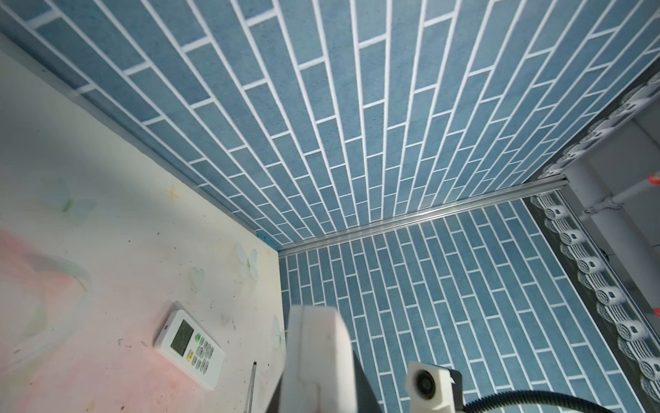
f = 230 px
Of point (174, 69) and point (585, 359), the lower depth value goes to point (174, 69).
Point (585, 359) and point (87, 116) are 108.6 cm apart.
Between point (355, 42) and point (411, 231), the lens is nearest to point (355, 42).
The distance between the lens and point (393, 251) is 78.2 cm.
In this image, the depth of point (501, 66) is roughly 35.4 cm.
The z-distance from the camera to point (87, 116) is 28.2 cm.
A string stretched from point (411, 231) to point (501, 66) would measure 50.4 cm.
